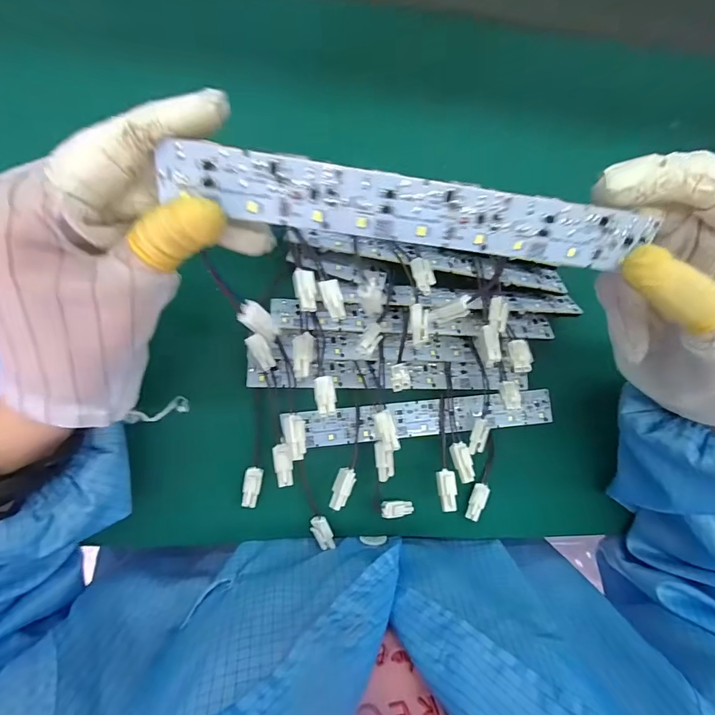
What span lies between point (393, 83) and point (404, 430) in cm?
28.2

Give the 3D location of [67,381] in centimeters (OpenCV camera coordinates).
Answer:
(-11.3, 0.9, 16.5)

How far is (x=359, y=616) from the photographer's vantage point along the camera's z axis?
21.2cm

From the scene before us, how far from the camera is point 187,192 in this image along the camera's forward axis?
150mm

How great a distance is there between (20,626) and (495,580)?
0.288 metres

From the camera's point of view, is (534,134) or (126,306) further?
(534,134)

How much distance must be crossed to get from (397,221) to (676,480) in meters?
0.231

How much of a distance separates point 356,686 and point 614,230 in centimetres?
22.0

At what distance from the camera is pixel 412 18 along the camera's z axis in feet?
1.102

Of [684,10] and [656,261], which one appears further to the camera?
[684,10]

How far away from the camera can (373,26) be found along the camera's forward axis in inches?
13.42

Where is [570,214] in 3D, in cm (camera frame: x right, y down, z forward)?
(8.3, -5.6, 16.5)

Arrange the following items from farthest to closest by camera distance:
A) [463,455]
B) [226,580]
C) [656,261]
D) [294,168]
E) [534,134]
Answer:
[534,134]
[463,455]
[226,580]
[656,261]
[294,168]

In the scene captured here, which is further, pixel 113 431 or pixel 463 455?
pixel 463 455

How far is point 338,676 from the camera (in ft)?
0.593

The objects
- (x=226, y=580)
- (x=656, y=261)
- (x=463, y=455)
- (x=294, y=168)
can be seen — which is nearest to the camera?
(x=294, y=168)

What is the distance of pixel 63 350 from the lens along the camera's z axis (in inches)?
6.16

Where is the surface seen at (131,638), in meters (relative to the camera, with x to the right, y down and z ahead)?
(-0.130, 0.161, 0.243)

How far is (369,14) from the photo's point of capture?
1.109ft

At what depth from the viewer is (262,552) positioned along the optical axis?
0.953 feet

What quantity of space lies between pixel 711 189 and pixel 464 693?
0.236 m

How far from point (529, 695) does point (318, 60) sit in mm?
440

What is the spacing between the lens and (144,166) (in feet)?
0.471
